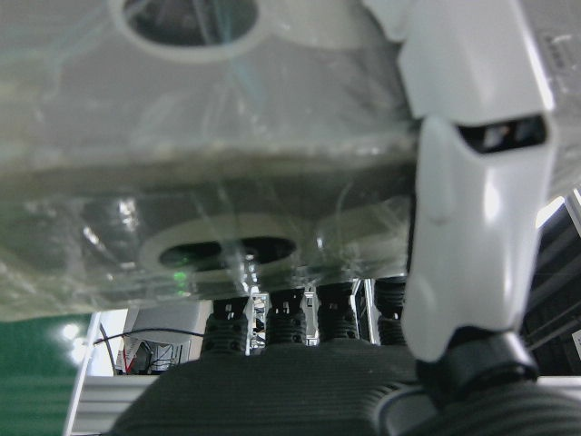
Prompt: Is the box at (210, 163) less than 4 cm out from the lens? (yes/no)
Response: No

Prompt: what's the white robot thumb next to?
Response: it's next to the package wrapped in clear plastic.

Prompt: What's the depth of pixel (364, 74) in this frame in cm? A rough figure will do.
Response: 10

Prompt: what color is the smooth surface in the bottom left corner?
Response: dark green

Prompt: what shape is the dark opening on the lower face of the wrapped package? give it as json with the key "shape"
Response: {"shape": "oval"}

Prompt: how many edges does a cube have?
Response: 12 edges

